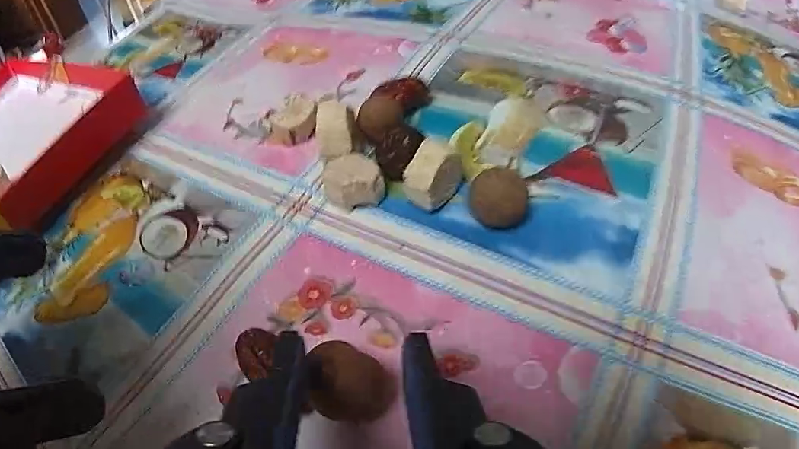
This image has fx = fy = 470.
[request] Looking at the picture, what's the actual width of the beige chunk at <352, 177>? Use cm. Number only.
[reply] 2.4
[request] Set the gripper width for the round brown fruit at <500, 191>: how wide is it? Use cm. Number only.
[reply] 2.2
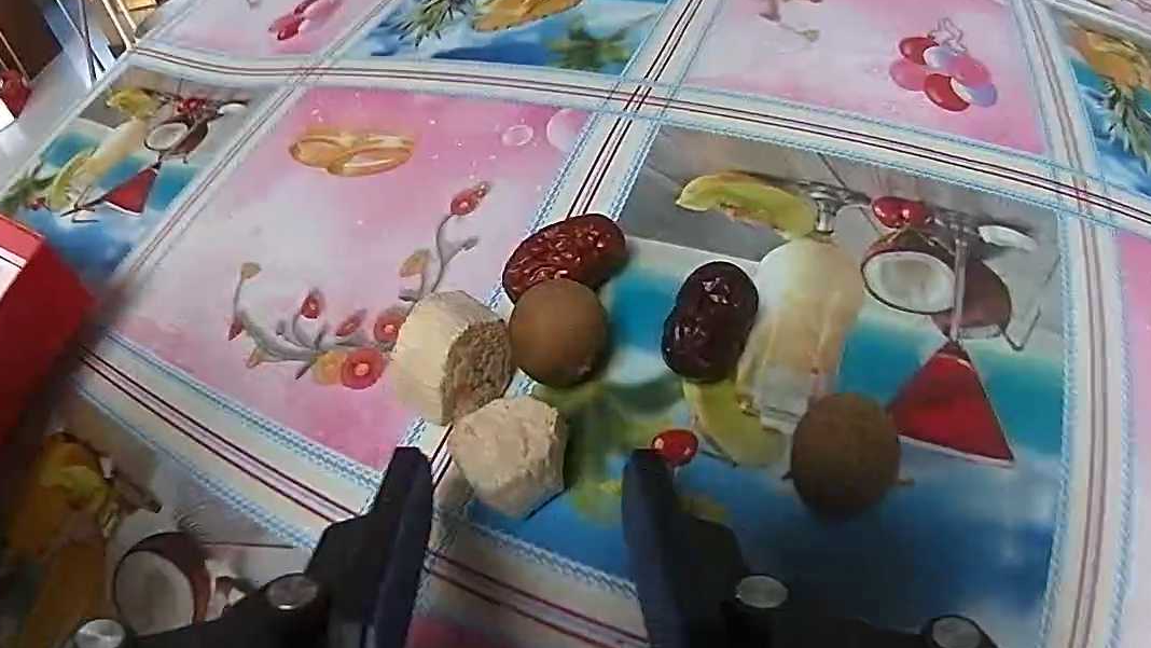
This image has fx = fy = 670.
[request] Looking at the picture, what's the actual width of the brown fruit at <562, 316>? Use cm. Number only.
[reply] 2.0
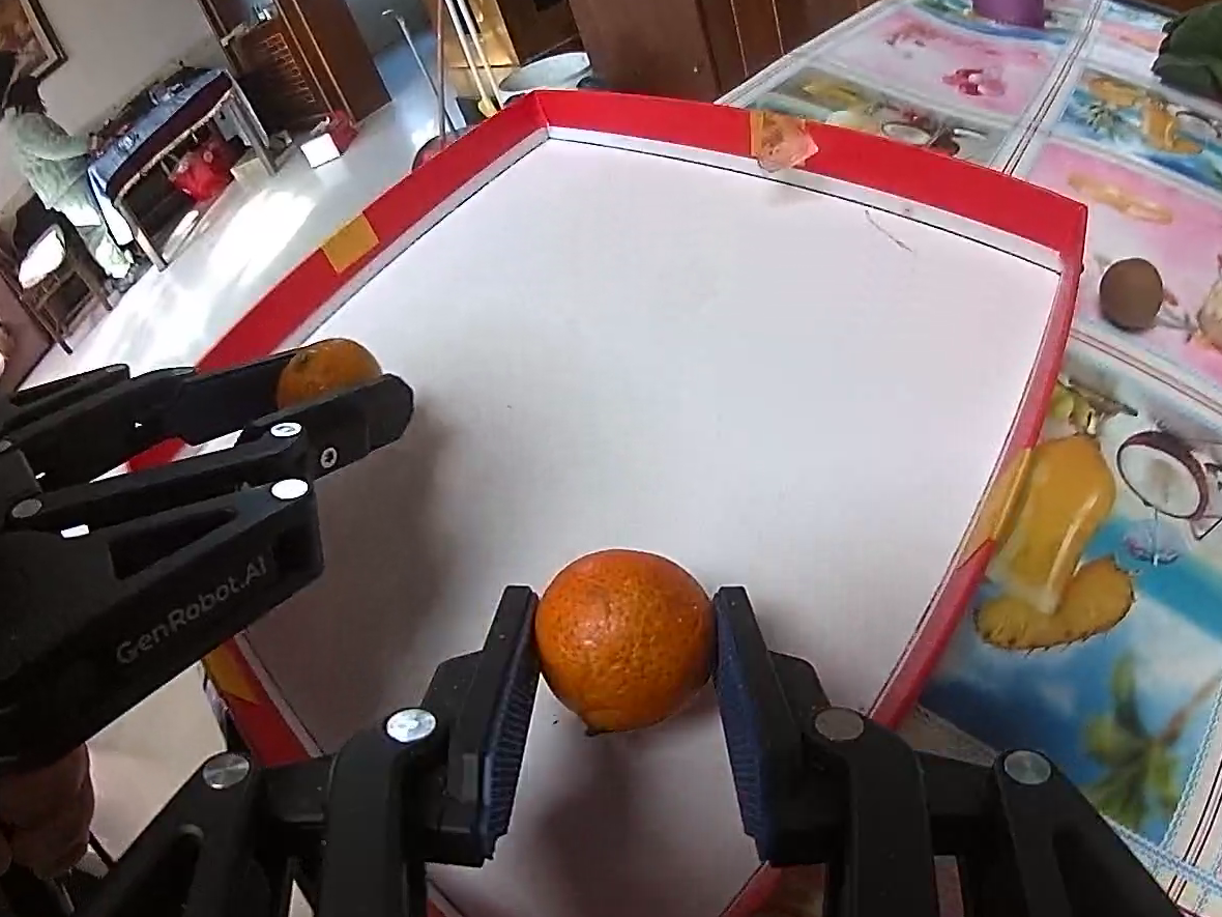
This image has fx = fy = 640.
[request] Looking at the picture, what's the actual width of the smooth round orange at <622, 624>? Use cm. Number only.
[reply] 3.1
